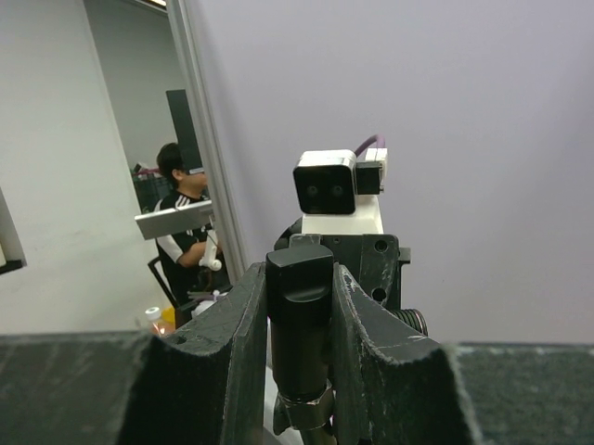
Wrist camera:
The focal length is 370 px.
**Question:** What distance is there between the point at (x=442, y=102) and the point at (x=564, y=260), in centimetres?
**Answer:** around 31.2 centimeters

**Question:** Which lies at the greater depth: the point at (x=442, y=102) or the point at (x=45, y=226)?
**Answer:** the point at (x=45, y=226)

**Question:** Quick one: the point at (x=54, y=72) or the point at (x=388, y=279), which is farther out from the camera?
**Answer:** the point at (x=54, y=72)

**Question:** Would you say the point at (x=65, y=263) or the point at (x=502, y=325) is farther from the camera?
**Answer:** the point at (x=65, y=263)

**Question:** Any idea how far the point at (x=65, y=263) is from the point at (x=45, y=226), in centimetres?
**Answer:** around 24.3 centimeters

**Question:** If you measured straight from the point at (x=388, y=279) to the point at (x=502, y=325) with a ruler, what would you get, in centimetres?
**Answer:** around 51.0 centimeters

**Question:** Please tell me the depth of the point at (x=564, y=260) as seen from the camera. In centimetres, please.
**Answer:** around 56.2 centimeters

